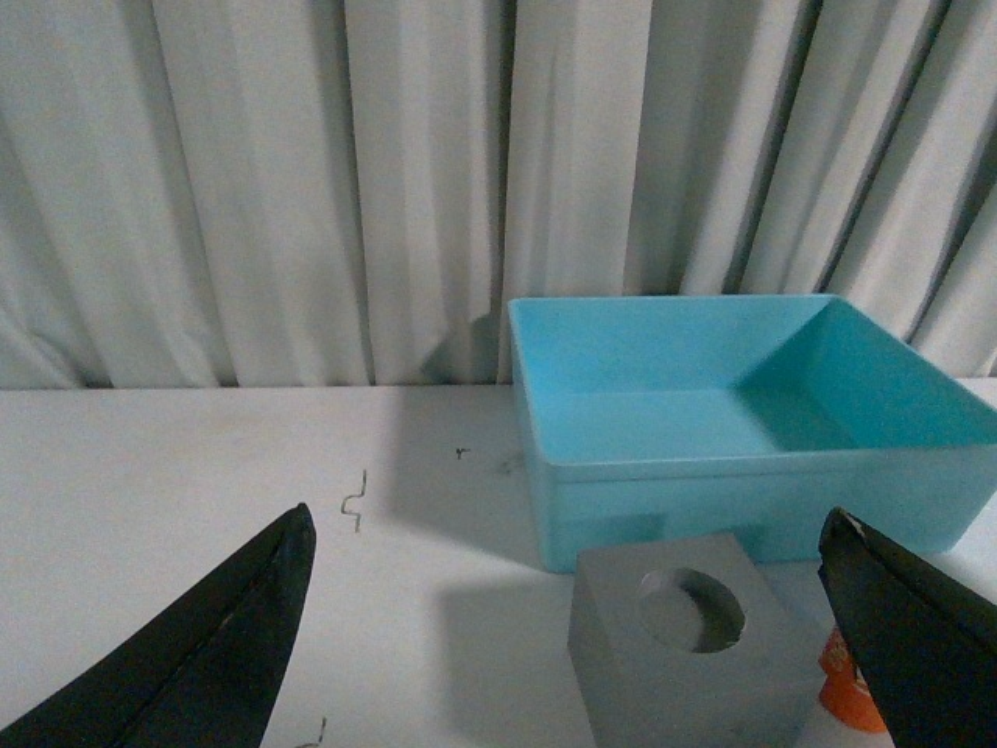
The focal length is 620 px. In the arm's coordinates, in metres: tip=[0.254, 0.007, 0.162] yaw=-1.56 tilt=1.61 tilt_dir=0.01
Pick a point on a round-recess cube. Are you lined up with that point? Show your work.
Round-recess cube: pixel (687, 642)
Going straight down, the gripper lands: below the picture
Error right in the picture ≈ 0.088 m
Error up in the picture ≈ 0.121 m
Picture right, in the arm's axes = (cos(yaw), sin(yaw)) = (cos(-1.56), sin(-1.56)) = (0.011, -1.000)
Picture up, in the arm's axes = (-sin(yaw), cos(yaw)) = (1.000, 0.011)
Move = error right × picture right + error up × picture up = 0.088 × (0.011, -1.000) + 0.121 × (1.000, 0.011) = (0.122, -0.087) m
New position = tip + move = (0.254, 0.007) + (0.122, -0.087) = (0.376, -0.080) m
Distance to move = √(0.122² + (-0.087)²) = 0.150 m
Lined up (within 0.02 m)? 0.150 ≥ 0.02, so no
